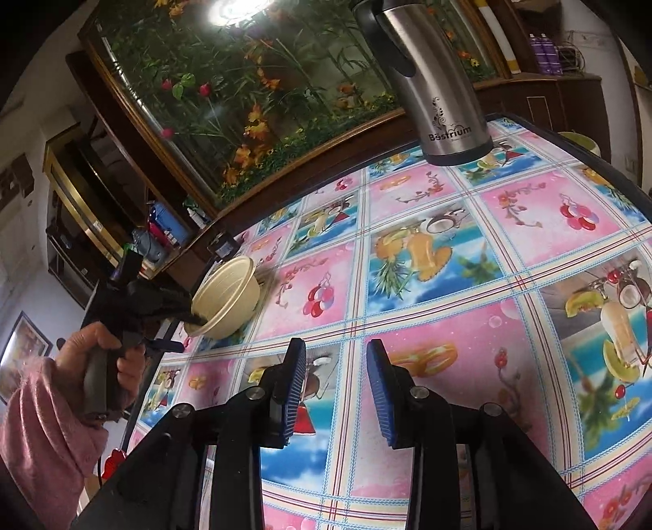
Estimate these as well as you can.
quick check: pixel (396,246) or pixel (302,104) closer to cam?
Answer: pixel (396,246)
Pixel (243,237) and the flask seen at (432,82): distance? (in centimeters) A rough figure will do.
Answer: 54 centimetres
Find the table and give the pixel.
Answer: (428,261)
